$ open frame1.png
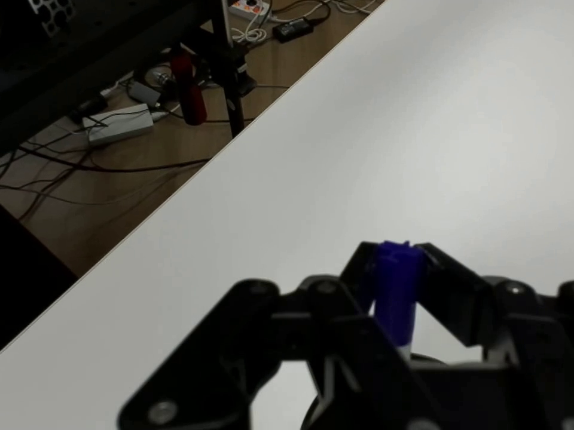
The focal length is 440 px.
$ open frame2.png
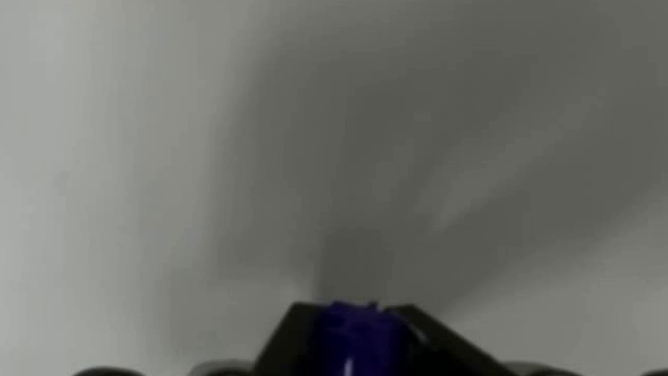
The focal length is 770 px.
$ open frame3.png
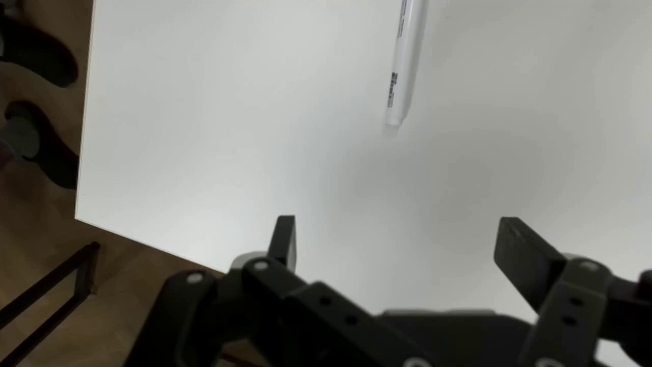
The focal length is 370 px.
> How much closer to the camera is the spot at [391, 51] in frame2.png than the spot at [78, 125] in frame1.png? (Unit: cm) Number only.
135.0
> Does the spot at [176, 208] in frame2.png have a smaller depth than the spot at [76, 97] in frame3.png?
yes
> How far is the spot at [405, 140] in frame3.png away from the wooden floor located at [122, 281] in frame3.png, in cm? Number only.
140.0
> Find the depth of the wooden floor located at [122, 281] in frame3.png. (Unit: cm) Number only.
137.6
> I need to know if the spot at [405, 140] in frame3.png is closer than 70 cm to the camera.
yes
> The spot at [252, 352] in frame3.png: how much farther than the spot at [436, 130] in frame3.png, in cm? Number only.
110.9
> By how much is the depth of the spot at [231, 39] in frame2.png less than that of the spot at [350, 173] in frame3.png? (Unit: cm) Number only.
16.8
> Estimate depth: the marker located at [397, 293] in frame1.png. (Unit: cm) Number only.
15.6
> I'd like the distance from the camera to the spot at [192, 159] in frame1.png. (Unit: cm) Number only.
142.9
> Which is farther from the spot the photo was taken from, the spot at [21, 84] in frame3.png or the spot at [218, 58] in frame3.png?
spot at [21, 84] in frame3.png
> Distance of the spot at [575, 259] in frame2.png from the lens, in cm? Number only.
18.7
